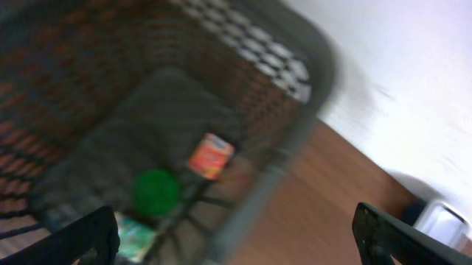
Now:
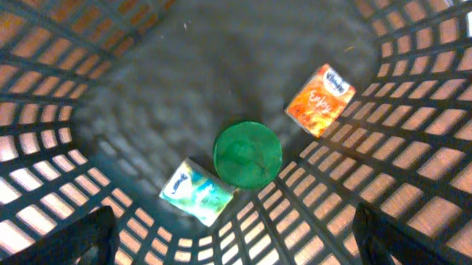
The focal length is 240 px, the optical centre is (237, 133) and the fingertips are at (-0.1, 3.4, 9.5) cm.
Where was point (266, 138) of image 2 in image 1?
[166, 178]
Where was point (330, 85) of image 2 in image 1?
[214, 145]
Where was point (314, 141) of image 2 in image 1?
[210, 183]
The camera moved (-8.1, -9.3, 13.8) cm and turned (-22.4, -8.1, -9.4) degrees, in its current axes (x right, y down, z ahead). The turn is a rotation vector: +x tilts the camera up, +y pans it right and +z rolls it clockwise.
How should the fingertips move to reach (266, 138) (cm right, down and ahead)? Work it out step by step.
Match in image 1: (166, 178)
Lens distortion: small
Without the rotation = (166, 178) rotated by (22.4, 8.1, 9.4) degrees = (203, 74)
Parallax in y = 74 - 138 = -64 px
Pixels from centre = 74 - 133 = -59 px
Depth = (focal length × move down - pixels from centre × move ahead) / parallax = (240 × (-9.3) - (-59) × 13.8) / (-64) = (-2232 - (-814.2)) / (-64) = -1417.8 / (-64) = 22.2 cm
Right of the camera = (x - centre x) × depth / focal length = (266 - 237) × 22.2 / 240 = 2.7 cm
Down from the camera = (y - centre y) × depth / focal length = (138 - 133) × 22.2 / 240 = 0.5 cm
From the fingertips = (right, down, depth) - fingertips = (2.7, 0.5, 22.2) - (-0.1, 3.4, 9.5) = (2.8, -2.9, 12.7) cm
Between the fingers? no
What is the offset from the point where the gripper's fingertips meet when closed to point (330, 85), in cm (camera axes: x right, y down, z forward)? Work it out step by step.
Match in image 1: (214, 145)
Lens distortion: small
Without the rotation = (214, 145) rotated by (22.4, 8.1, 9.4) degrees = (254, 47)
Parallax in x = 254 - 330 = -76 px
Pixels from centre = 254 - 237 = 17 px
Depth = (focal length × move right - pixels from centre × move ahead) / parallax = (240 × (-8.1) - 17 × 13.8) / (-76) = (-1944 - 234.6) / (-76) = -2178.6 / (-76) = 28.7 cm
Right of the camera = (x - centre x) × depth / focal length = (330 - 237) × 28.7 / 240 = 11.1 cm
Down from the camera = (y - centre y) × depth / focal length = (85 - 133) × 28.7 / 240 = -5.7 cm
From the fingertips = (right, down, depth) - fingertips = (11.1, -5.7, 28.7) - (-0.1, 3.4, 9.5) = (11.2, -9.1, 19.2) cm
Between the fingers? no
